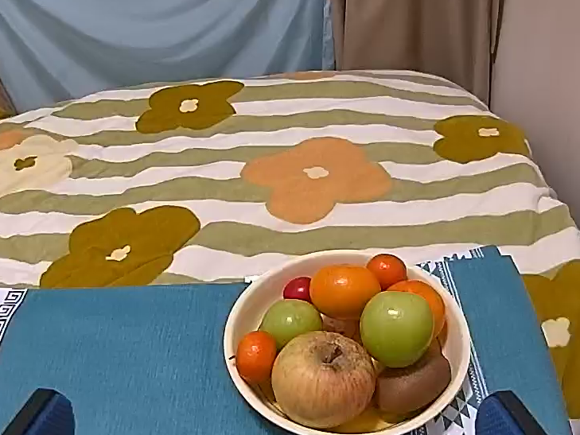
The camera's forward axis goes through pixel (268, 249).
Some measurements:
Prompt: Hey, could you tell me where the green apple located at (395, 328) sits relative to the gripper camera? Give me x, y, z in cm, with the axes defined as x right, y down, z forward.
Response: (8.7, 4.8, 33.3)

